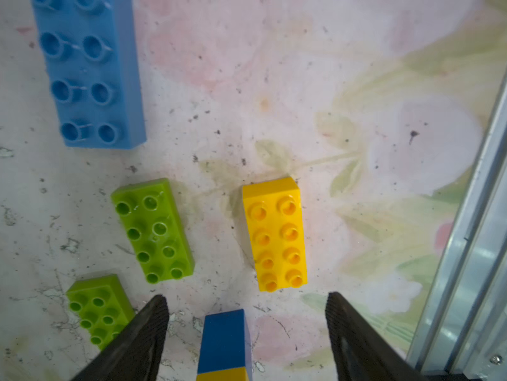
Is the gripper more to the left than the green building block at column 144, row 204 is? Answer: no
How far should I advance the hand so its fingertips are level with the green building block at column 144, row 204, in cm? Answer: 4 centimetres along the approach axis.
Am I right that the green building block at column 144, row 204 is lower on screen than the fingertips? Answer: No.
